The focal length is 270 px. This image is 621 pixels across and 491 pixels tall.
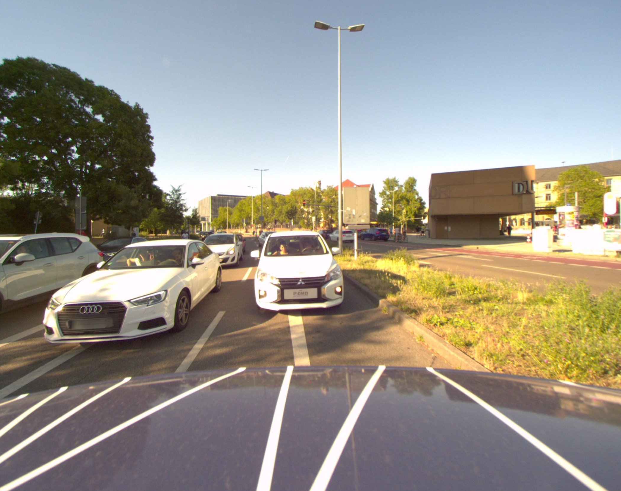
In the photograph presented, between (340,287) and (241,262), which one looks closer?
(340,287)

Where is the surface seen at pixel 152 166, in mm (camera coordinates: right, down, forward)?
(-21452, -10580, 34471)

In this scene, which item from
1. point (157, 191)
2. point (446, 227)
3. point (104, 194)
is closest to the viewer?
point (104, 194)

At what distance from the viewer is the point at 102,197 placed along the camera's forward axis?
24808 millimetres

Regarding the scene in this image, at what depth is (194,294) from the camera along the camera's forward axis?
16.0 ft

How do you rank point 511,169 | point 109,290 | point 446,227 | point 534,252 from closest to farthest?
point 109,290 < point 534,252 < point 511,169 < point 446,227

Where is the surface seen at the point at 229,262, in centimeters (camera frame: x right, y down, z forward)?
(-331, 67, 1077)

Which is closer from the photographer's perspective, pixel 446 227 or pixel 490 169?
pixel 490 169

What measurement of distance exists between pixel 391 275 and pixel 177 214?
28.8 m

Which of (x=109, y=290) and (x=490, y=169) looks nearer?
(x=109, y=290)

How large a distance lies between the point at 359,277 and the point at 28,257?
319 inches

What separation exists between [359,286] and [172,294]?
4754mm

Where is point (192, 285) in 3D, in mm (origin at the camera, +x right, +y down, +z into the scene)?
(-2137, 718, 4783)

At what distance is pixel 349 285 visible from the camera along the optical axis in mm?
7503

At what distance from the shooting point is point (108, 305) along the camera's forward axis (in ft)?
11.2

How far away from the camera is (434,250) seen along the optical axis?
19.3 m

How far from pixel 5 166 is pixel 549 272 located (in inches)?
797

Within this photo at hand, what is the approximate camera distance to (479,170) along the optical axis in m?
29.8

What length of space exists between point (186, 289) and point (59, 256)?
4.39 meters

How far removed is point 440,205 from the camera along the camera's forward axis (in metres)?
31.4

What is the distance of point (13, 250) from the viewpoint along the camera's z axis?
4.77 meters

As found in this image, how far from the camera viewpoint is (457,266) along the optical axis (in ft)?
39.2

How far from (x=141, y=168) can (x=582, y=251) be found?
3573 centimetres
